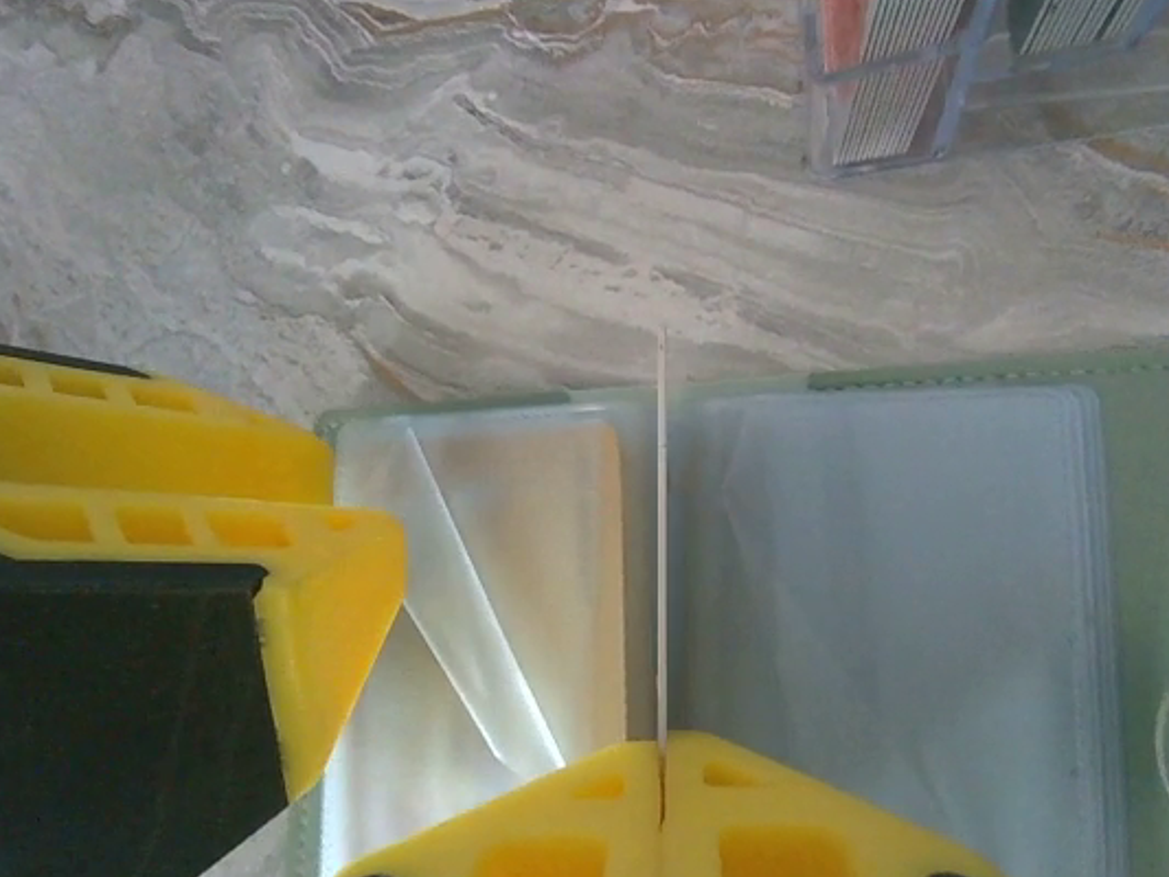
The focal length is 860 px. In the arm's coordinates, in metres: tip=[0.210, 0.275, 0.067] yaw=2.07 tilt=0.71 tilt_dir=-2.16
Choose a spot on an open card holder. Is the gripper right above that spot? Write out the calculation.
Open card holder: pixel (1165, 525)
Where the gripper would land: (768, 728)
Error right in the picture ≈ 0.058 m
Error up in the picture ≈ 0.030 m
Picture right, in the arm's axes = (cos(yaw), sin(yaw)) = (cos(2.07), sin(2.07)) = (-0.479, 0.878)
Picture up, in the arm's axes = (-sin(yaw), cos(yaw)) = (-0.878, -0.479)
Move = error right × picture right + error up × picture up = 0.058 × (-0.479, 0.878) + 0.030 × (-0.878, -0.479) = (-0.054, 0.037) m
New position = tip + move = (0.210, 0.275) + (-0.054, 0.037) = (0.156, 0.312) m
Length of the move = √((-0.054)² + 0.037²) = 0.065 m
Lined up (within 0.02 m)? 0.065 ≥ 0.02, so no
